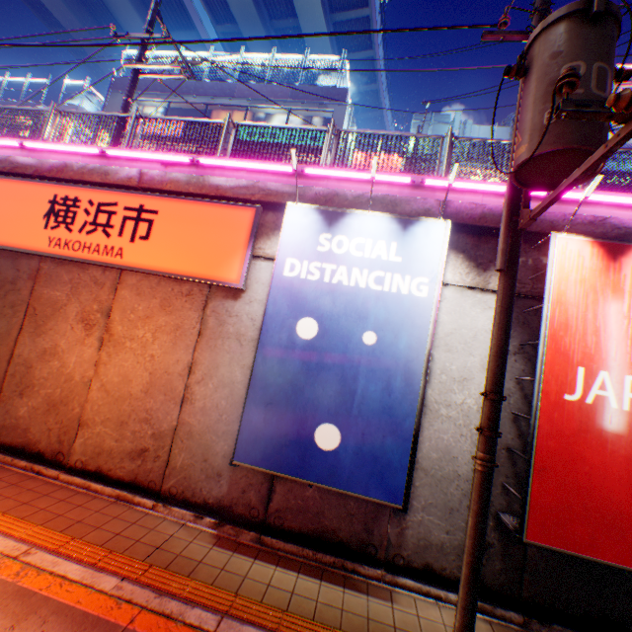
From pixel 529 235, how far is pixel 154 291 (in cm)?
703

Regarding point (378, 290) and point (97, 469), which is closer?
point (378, 290)

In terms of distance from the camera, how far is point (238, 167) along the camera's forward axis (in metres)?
6.87

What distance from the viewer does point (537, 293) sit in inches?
206

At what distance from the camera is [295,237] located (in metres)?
5.36

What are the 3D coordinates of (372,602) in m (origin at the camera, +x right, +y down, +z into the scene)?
(0.79, 4.00, 4.41)

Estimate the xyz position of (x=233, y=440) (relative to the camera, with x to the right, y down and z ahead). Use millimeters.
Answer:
(-1481, 2244, 5676)

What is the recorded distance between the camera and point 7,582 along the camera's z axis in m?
3.64

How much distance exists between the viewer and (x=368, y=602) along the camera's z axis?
4395 millimetres

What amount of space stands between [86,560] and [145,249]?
16.7ft

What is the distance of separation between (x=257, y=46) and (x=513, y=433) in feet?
118

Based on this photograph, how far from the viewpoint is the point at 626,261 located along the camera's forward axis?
179 inches

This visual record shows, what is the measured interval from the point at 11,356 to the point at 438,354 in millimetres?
8598

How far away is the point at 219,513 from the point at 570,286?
6.71 m

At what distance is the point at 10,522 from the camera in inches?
180

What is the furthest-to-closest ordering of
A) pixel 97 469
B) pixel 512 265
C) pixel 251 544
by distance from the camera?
1. pixel 97 469
2. pixel 251 544
3. pixel 512 265

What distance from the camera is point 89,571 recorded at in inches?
157

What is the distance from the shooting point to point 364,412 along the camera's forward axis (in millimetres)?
4770

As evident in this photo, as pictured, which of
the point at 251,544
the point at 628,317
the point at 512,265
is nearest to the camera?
the point at 512,265

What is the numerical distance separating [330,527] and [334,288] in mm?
3945

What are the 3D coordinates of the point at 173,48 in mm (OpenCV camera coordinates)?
(-14972, -28027, 33156)

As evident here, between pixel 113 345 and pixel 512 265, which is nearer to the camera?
pixel 512 265
